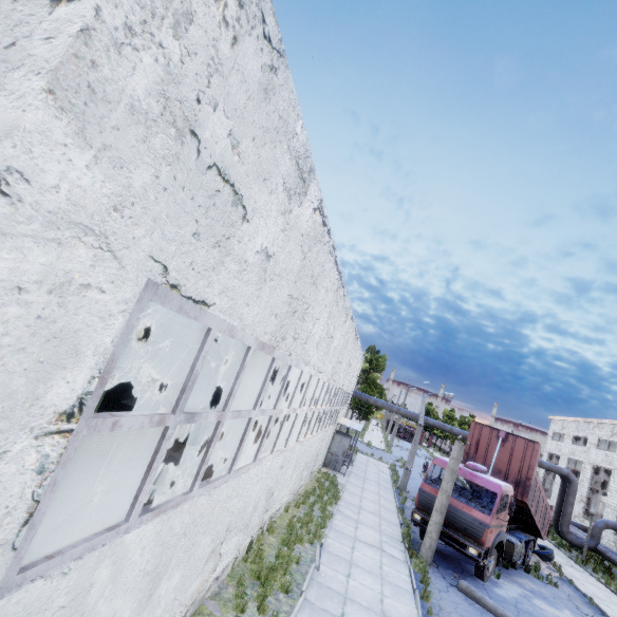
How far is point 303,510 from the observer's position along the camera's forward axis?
13.2 m

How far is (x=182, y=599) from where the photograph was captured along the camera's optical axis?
5.60 meters

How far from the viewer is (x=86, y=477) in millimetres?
9705

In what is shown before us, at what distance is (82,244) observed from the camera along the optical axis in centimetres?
220

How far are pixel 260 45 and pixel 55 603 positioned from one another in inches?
209

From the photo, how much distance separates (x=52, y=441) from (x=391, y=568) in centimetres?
1245

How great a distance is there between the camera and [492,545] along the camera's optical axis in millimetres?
12170

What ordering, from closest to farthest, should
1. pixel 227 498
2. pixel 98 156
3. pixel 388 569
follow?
pixel 98 156 → pixel 227 498 → pixel 388 569

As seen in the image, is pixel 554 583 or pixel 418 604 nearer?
pixel 418 604

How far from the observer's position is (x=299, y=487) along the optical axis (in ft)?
48.1

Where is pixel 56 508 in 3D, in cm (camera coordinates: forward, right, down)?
(784, -583, 466)

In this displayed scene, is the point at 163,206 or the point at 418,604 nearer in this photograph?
the point at 163,206

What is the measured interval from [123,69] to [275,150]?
2.14 meters

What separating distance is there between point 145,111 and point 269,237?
2394mm

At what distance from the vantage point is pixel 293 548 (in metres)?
9.17

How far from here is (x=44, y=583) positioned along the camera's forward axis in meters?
2.71

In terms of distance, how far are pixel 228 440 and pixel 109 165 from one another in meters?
19.3

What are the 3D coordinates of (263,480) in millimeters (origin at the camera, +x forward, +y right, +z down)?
(8315, -1116, 4295)

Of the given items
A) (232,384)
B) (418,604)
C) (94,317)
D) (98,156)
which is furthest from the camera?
(418,604)

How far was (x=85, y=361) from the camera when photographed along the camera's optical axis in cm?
247

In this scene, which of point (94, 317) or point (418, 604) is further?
point (418, 604)

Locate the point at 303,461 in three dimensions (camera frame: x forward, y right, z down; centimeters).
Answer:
(1348, -19, 620)

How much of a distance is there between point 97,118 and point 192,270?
1.46m
